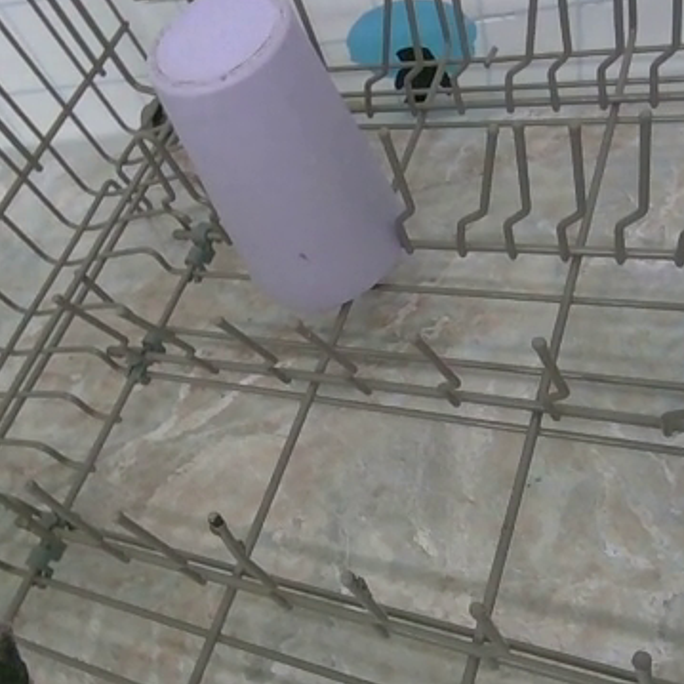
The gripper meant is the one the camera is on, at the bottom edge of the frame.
- In gripper coordinates, how is the lavender plastic cup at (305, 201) offset from the fingertips?
- Left by 3.2 cm, up by 0.7 cm, forward by 25.0 cm.
- Is the dish rack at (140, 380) beyond where the jaws end up after a 70 cm advance along their pointing direction?
- No.
- Is the dish rack right of the gripper or left of it?
- Left.
